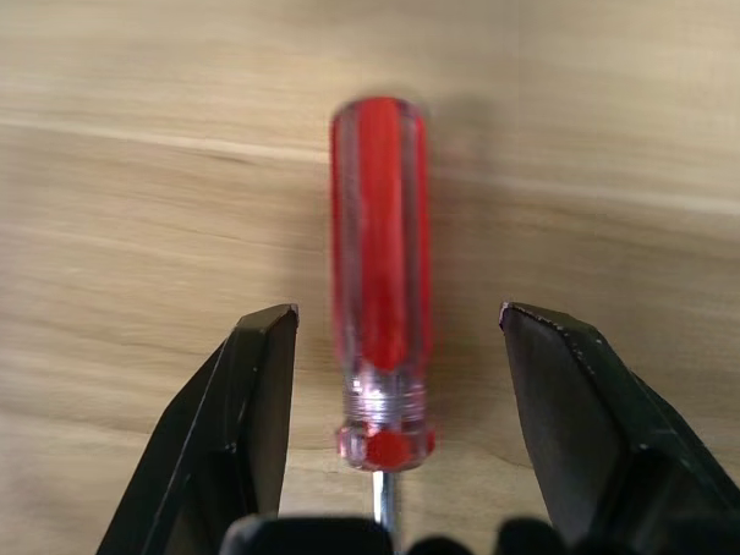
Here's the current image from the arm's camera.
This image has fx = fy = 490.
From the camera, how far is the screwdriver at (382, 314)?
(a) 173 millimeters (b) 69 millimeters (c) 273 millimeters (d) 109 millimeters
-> d
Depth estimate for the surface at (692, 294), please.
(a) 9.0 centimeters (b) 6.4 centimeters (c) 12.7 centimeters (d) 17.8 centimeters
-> c
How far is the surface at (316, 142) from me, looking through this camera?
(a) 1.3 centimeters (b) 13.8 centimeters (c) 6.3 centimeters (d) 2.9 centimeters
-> b
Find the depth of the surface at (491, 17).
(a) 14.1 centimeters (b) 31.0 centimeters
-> a
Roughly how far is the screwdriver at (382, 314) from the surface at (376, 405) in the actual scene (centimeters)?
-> 2.0 centimeters
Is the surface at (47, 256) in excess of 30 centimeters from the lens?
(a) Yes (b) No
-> b
